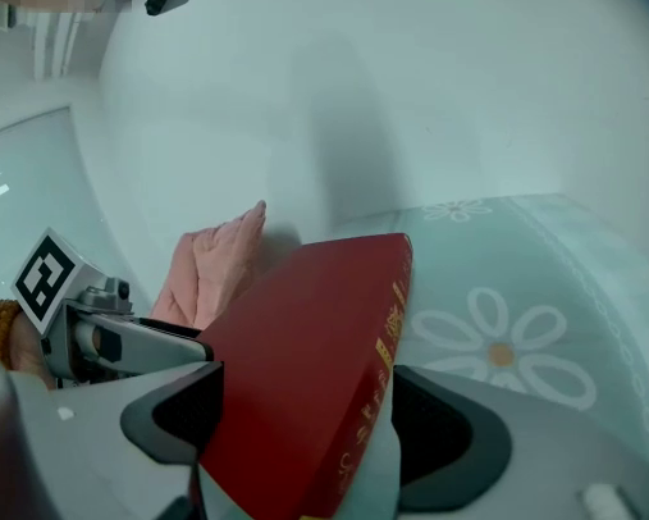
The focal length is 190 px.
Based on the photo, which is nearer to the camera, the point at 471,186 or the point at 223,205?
the point at 471,186

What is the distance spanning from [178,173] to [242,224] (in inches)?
25.82

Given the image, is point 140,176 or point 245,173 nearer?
point 245,173

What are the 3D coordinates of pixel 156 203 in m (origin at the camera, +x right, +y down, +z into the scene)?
(-1.076, -0.395, 0.977)

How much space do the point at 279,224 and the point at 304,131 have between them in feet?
1.047

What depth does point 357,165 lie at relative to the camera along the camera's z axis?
19.56 inches

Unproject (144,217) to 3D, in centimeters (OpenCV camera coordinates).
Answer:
(-141.8, -37.4, 115.6)

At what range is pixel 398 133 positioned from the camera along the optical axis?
41.9 centimetres

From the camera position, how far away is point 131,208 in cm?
121.2

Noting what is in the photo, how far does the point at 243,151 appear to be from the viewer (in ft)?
1.944

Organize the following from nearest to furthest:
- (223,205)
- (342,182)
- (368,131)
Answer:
1. (368,131)
2. (342,182)
3. (223,205)

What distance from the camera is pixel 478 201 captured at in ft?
1.311

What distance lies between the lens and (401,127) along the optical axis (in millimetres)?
409

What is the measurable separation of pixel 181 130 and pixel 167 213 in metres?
0.562

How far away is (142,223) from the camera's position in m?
1.223

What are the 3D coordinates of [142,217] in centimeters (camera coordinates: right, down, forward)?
(-145.4, -38.1, 117.1)

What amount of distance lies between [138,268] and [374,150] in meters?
1.933

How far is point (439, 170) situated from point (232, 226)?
62.4cm

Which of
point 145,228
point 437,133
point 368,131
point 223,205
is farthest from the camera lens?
point 145,228

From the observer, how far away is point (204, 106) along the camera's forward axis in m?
0.550

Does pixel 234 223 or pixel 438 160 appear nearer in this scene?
pixel 438 160

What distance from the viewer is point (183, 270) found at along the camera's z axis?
30.11 inches

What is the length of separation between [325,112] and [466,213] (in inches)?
16.60
